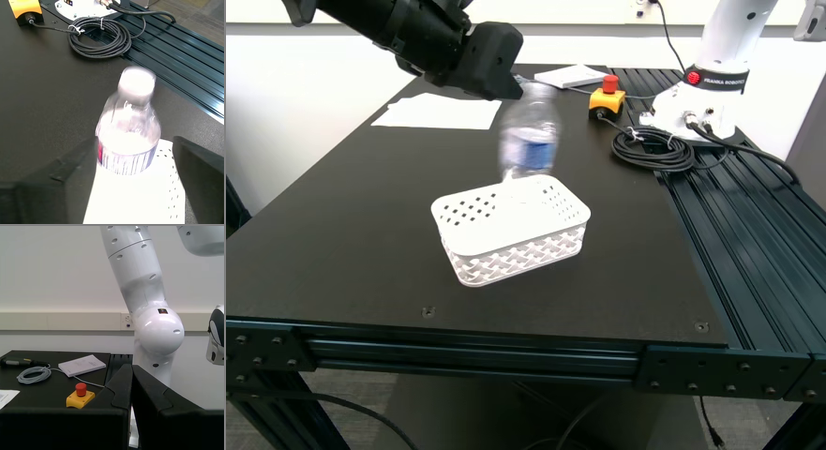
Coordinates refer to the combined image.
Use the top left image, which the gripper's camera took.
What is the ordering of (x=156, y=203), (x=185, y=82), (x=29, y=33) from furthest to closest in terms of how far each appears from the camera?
(x=29, y=33), (x=185, y=82), (x=156, y=203)

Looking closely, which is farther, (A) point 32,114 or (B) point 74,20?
(B) point 74,20

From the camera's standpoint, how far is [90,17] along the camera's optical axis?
50.4cm

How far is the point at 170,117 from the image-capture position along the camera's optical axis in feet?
1.187

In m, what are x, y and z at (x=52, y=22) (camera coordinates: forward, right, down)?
(0.533, -0.173, -0.259)

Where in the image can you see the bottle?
(129, 127)

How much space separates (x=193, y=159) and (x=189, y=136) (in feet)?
0.937

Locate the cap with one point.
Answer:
[136, 84]

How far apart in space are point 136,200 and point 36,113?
9.46 inches

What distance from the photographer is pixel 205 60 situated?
0.472m

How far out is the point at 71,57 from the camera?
454 millimetres

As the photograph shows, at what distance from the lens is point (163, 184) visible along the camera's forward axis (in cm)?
29.0

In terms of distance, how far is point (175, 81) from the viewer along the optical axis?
0.424 metres

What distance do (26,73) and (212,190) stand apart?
1.436 feet

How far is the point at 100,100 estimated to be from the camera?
1.254 feet

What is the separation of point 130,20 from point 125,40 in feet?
0.435

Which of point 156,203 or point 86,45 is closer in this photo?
point 156,203

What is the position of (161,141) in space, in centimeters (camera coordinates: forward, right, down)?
(33.1, 9.1, 5.4)

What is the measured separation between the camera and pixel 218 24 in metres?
1.931
